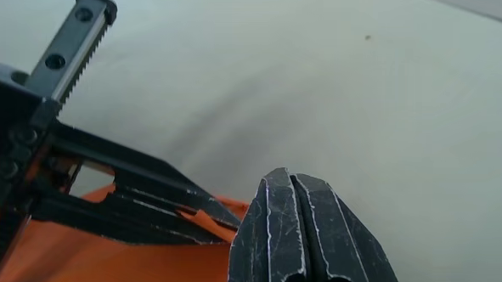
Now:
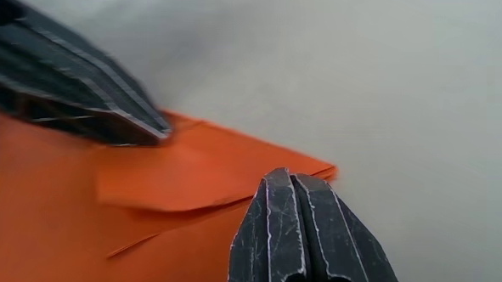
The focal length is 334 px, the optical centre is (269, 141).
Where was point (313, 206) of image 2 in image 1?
on the gripper
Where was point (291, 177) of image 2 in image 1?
on the gripper
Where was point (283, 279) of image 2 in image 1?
on the gripper
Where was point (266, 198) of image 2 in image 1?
on the gripper
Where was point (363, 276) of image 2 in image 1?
on the gripper
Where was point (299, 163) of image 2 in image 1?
hidden
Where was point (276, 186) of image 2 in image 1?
on the gripper
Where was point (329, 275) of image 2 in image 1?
on the gripper
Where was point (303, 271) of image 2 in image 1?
on the gripper
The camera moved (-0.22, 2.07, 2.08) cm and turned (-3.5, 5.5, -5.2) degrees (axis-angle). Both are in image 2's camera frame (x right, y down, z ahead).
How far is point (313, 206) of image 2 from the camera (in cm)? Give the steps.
Match in image 1: it moves with the camera, so can't triangulate
Depth by eye ≈ 7.1 cm
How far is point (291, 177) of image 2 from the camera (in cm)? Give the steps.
Match in image 1: it moves with the camera, so can't triangulate
Depth by eye ≈ 9.0 cm
